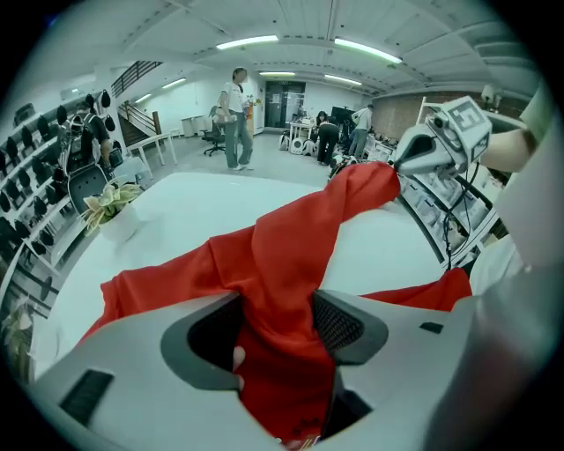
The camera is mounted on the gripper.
1. From the camera's point of view, is the point at (224, 171) or the point at (264, 296) farther away? Answer in a sentence.
When the point at (264, 296) and the point at (224, 171) are compared by camera distance, the farther is the point at (224, 171).
2. Find the depth of the point at (401, 215). Use m. Answer in a sentence.
The point at (401, 215) is at a depth of 0.230 m.
3. Let me know the depth of the point at (355, 232). Use m. Answer in a sentence.
From where the picture was taken, the point at (355, 232) is about 0.180 m away.
4. Give an estimate of the distance between the point at (369, 256) and the point at (259, 291). Use m. Answer in a sentence.
The point at (369, 256) and the point at (259, 291) sit about 0.140 m from each other.
5. Determine the distance from the point at (264, 296) to the point at (224, 171). Use m. Answer in a sentence.
The point at (264, 296) and the point at (224, 171) sit about 2.535 m from each other.
6. Taking the point at (369, 256) as the reference, how far behind it is the point at (227, 139) in depth? Use m. Answer in a sentence.
Depth-wise, the point at (227, 139) exceeds the point at (369, 256) by 1.744 m.
